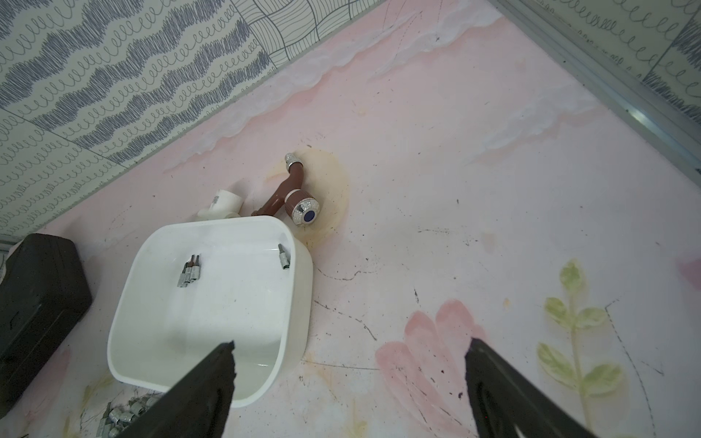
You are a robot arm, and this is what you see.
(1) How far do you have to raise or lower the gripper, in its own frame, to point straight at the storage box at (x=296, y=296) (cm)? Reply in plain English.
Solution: The up/down move of the end effector in its own frame that lines it up with the storage box at (x=296, y=296) is 8.3 centimeters down.
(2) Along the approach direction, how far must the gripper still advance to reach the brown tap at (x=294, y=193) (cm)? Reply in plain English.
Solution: The remaining forward travel before the fingers are even with the brown tap at (x=294, y=193) is 21.9 centimeters.
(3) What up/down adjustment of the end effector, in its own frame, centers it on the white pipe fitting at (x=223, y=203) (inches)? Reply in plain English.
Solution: For the arm to point straight at the white pipe fitting at (x=223, y=203), its up/down shift in the gripper's frame is 2.1 inches down.
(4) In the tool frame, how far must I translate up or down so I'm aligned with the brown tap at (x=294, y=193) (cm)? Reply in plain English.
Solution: The up/down move of the end effector in its own frame that lines it up with the brown tap at (x=294, y=193) is 2.8 centimeters down.
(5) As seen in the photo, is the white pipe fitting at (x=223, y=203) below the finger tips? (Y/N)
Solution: N.
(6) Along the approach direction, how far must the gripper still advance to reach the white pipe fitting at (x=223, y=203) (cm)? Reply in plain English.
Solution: The remaining forward travel before the fingers are even with the white pipe fitting at (x=223, y=203) is 25.0 centimeters.
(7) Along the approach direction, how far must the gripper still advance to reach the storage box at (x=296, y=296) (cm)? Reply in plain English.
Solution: The remaining forward travel before the fingers are even with the storage box at (x=296, y=296) is 11.4 centimeters.
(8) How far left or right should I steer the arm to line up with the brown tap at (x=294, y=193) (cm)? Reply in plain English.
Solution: Relative to the jaws, the side-to-side position of the brown tap at (x=294, y=193) is 6.8 centimeters left.
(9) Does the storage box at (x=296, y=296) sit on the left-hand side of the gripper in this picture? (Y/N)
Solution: Y
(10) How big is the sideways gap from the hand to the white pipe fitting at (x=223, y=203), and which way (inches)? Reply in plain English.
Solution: In the left-right direction, the white pipe fitting at (x=223, y=203) is displaced from the claw by 6.9 inches left.
